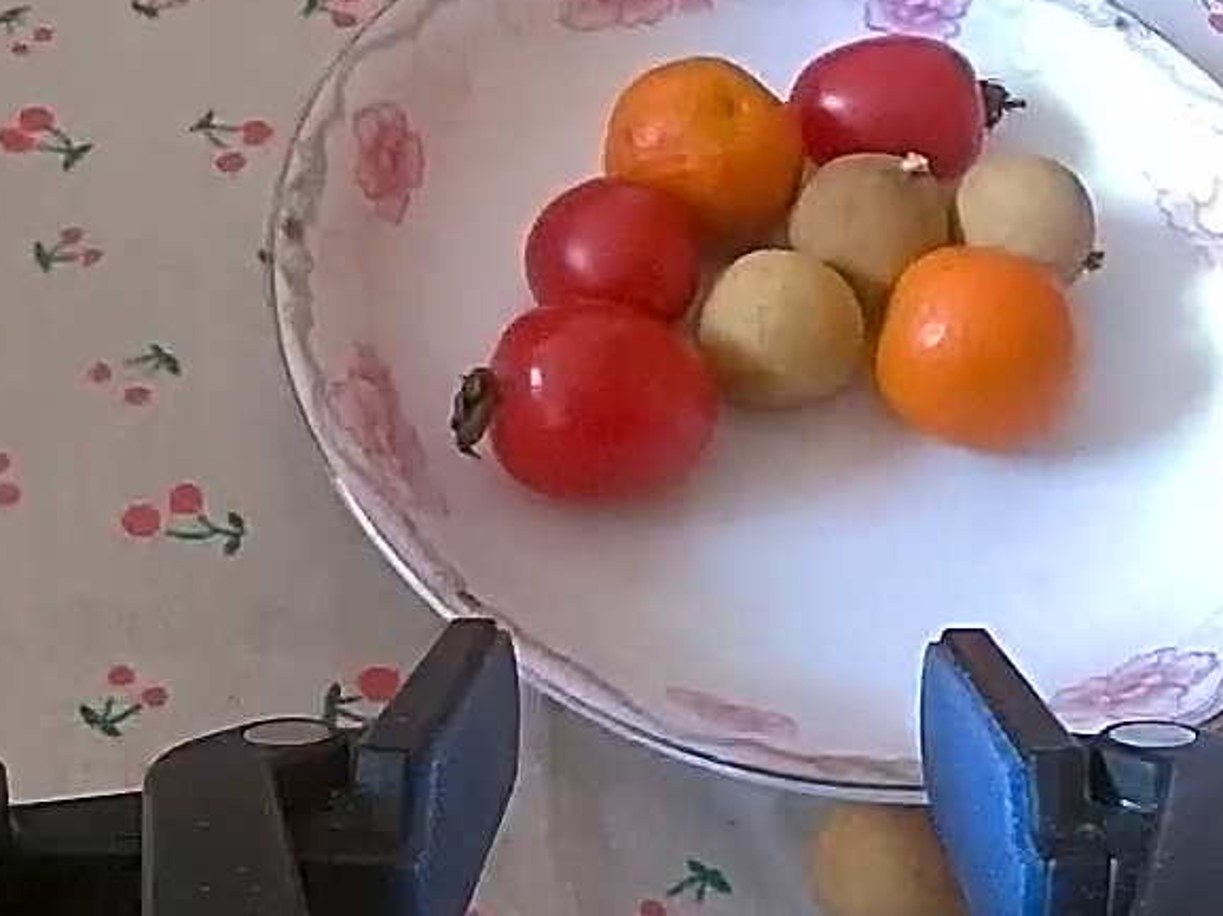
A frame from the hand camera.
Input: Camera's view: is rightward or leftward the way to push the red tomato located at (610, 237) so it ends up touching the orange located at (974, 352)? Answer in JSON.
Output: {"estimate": "rightward"}
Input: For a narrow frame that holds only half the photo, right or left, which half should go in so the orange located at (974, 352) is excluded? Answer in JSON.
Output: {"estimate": "left"}
